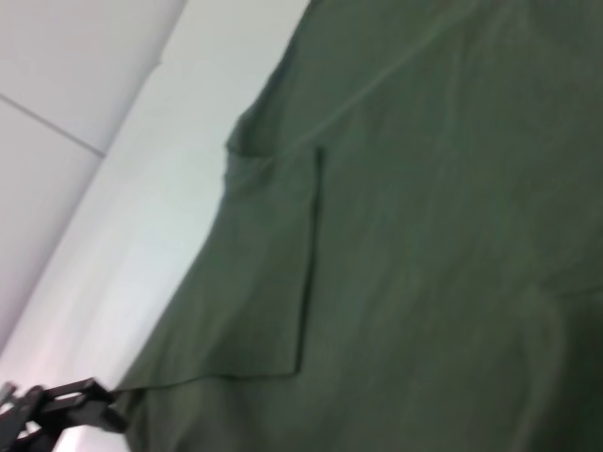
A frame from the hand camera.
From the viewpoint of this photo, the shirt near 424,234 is 13.8 inches away.
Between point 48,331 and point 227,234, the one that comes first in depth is point 227,234.
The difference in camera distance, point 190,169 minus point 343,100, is 6.3 inches.
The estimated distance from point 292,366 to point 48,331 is 17.9 inches.
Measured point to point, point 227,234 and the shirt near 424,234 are 8.2 inches apart.
